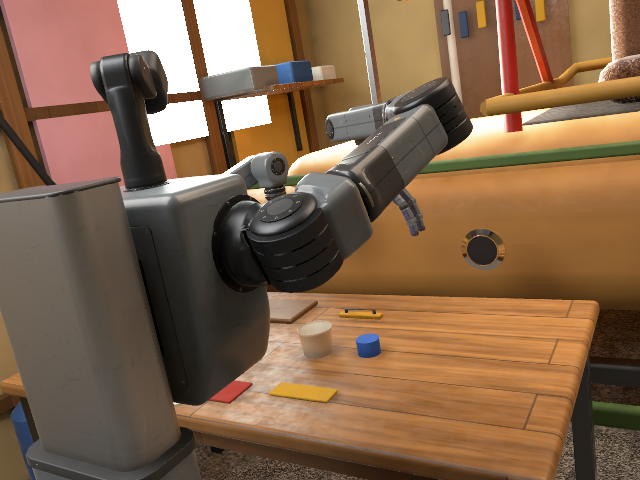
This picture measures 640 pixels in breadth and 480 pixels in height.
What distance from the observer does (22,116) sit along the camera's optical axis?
260.9 centimetres

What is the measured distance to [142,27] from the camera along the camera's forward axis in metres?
3.229

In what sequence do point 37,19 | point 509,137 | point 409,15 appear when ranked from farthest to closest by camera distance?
point 409,15, point 37,19, point 509,137

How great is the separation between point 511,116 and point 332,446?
149.2 cm

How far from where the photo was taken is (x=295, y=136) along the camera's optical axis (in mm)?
4494

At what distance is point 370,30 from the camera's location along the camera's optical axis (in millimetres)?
2276

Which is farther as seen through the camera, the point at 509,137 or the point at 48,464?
the point at 509,137

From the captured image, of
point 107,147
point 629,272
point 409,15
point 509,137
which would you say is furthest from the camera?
point 409,15

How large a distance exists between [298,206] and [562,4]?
3825mm

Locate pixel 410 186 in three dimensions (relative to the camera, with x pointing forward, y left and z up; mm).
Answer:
(2458, -383, 226)

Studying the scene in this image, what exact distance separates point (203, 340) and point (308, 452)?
23.33 inches

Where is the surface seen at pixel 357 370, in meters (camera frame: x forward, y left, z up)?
(1.495, -0.096, -0.336)

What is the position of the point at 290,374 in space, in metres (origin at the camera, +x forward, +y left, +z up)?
(1.538, 0.078, -0.356)

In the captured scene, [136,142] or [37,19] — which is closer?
[136,142]

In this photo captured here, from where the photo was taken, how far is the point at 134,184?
0.834m

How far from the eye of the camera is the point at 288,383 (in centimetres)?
147.2

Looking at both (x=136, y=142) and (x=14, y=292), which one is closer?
(x=14, y=292)

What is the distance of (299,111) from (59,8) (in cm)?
208.5

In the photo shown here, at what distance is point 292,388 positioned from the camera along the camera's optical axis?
144.2 cm

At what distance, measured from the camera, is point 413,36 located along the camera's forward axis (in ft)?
14.520

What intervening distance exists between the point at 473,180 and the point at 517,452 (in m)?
1.424

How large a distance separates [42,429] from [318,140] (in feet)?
14.009

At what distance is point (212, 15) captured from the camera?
146.70 inches
